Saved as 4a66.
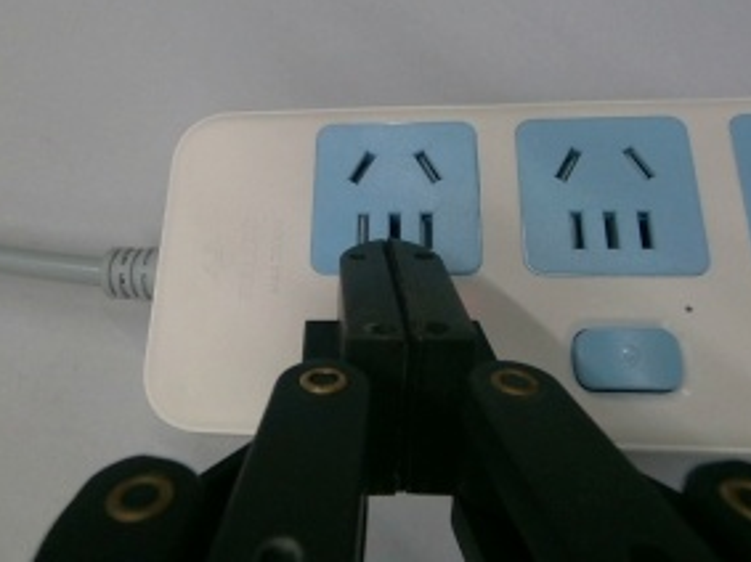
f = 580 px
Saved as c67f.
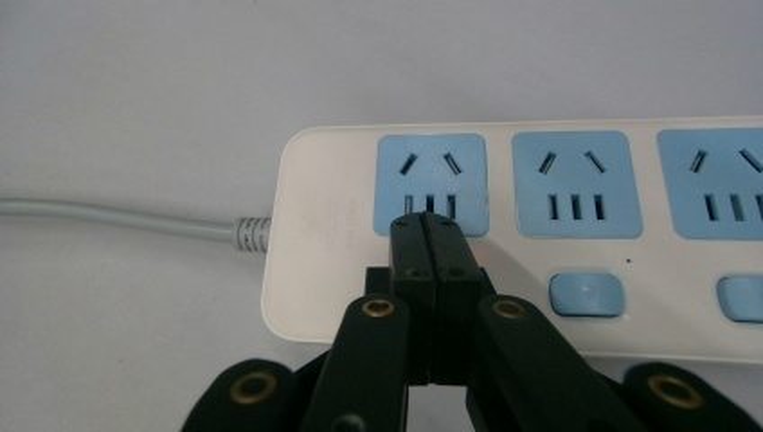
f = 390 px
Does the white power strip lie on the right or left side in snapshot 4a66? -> left
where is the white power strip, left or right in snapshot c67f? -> right
